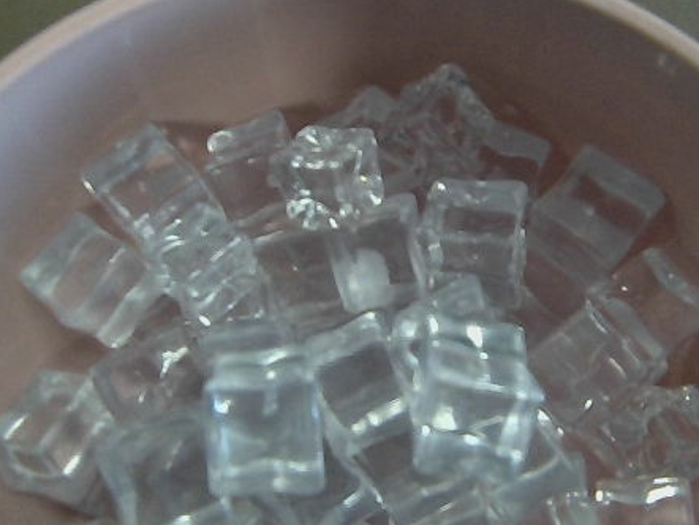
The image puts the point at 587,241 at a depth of 17.0 centimetres.
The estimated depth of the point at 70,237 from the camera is 17.3 centimetres.
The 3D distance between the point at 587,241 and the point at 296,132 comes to 7.5 centimetres.
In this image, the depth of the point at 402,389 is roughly 15.7 centimetres.
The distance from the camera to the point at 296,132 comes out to 18.1 centimetres.
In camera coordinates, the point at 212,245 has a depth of 16.6 centimetres.
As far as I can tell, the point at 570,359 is 17.1 centimetres from the camera.
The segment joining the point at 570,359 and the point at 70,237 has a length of 12.1 centimetres.
